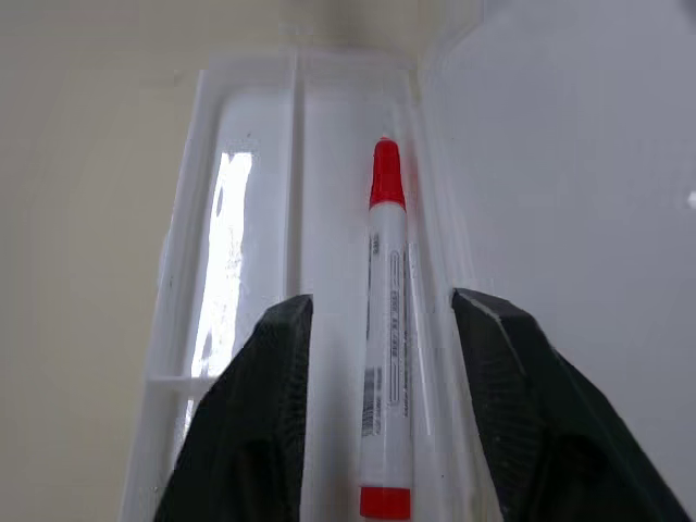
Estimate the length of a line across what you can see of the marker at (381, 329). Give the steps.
Real size ≈ 1.2 cm
Edge pixels: (367, 329), (408, 329)
Apparent size = 408 - 367 = 41 px
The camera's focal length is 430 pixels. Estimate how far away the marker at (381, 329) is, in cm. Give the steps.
Depth = focal length × real size / apparent size = 430 × 1.2 / 41 = 12.6 cm
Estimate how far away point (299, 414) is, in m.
0.08
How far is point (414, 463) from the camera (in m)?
0.12
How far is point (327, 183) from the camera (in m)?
0.17
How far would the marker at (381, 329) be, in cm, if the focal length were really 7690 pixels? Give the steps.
Depth = focal length × real size / apparent size = 7690 × 1.2 / 41 = 225.1 cm
